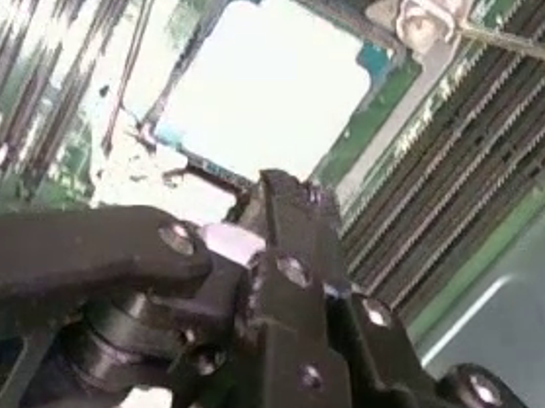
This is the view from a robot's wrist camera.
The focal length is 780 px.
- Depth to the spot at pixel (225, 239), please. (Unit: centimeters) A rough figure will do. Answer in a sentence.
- Looking through the camera, the spot at pixel (225, 239) is about 13 cm away.
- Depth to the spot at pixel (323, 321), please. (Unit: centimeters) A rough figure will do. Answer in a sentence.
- Looking through the camera, the spot at pixel (323, 321) is about 11 cm away.
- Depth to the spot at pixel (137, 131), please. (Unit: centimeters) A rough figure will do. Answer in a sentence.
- Looking through the camera, the spot at pixel (137, 131) is about 22 cm away.
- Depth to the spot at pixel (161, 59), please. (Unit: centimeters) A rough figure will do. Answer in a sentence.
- Looking through the camera, the spot at pixel (161, 59) is about 21 cm away.
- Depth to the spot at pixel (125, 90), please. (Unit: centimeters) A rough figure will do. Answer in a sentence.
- Looking through the camera, the spot at pixel (125, 90) is about 21 cm away.
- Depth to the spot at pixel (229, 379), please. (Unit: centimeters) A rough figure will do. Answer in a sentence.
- Looking through the camera, the spot at pixel (229, 379) is about 10 cm away.
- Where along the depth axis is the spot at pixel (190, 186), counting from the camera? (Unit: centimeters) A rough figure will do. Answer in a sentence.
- Measured from the camera, the spot at pixel (190, 186) is 23 cm away.
